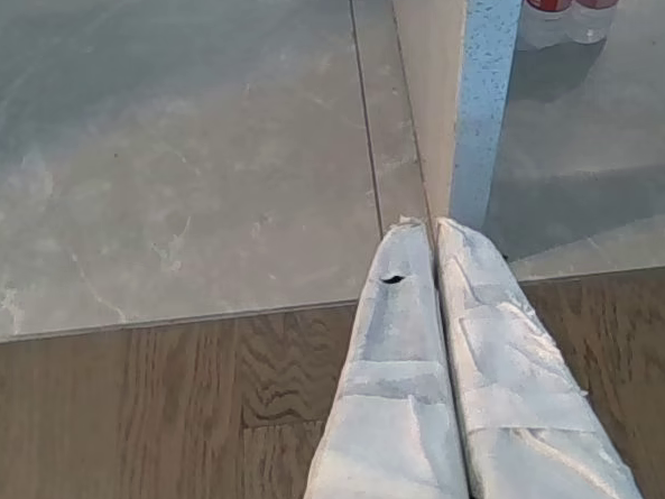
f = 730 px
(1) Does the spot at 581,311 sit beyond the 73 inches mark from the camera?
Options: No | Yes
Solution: No
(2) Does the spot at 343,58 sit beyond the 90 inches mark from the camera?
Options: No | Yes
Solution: No
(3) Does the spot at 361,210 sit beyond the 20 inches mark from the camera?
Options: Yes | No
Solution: Yes
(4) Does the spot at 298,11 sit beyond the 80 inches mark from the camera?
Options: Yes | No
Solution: No
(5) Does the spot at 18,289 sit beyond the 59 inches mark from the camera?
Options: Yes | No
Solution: No
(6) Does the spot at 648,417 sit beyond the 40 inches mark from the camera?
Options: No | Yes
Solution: No
